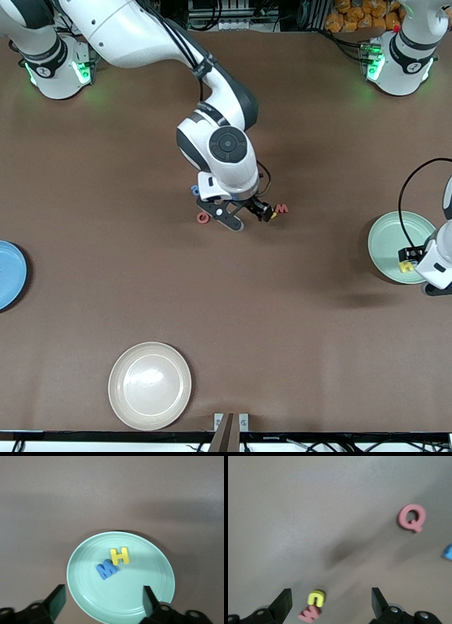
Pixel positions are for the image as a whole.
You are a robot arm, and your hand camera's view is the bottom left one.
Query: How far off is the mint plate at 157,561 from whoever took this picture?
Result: It's roughly 23.9 cm from the lens.
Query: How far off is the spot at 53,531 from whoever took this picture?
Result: It's roughly 27.1 cm from the lens.
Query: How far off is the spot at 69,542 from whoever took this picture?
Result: It's roughly 27.2 cm from the lens.
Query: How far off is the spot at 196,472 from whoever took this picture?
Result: It's roughly 20.2 cm from the lens.
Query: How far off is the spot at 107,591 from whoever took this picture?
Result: It's roughly 28.3 cm from the lens.
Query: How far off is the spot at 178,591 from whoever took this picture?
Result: It's roughly 26.1 cm from the lens.
